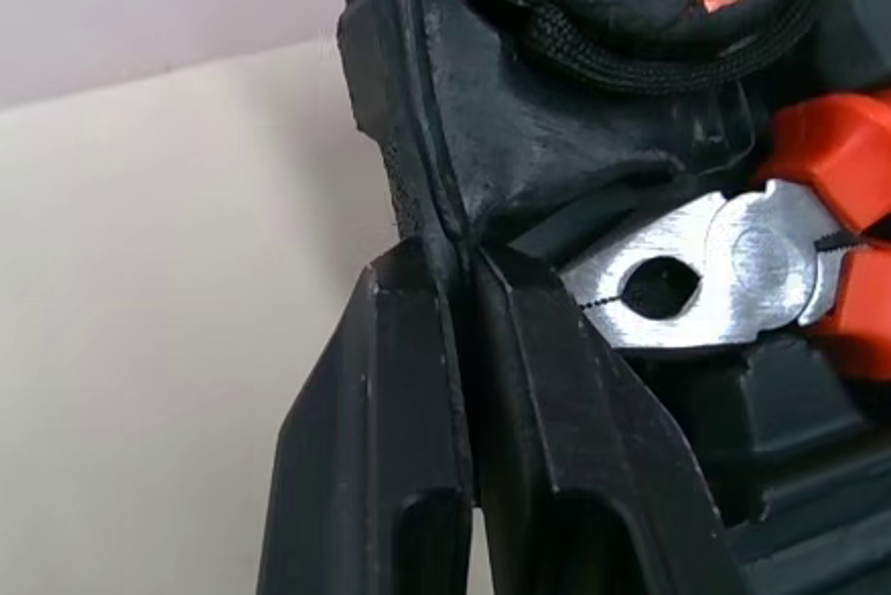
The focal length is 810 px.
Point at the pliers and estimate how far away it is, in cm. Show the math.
Location: (792, 273)
Endpoints: (781, 111), (857, 379)
Size in pixels = √((857 − 781)² + (379 − 111)²) = 279 px
Real size ≈ 4.3 cm
Depth = focal length × real size / size in pixels = 810 × 4.3 / 279 = 12.5 cm
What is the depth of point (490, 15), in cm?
11.0
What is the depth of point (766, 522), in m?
0.107
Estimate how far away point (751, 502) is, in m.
0.107
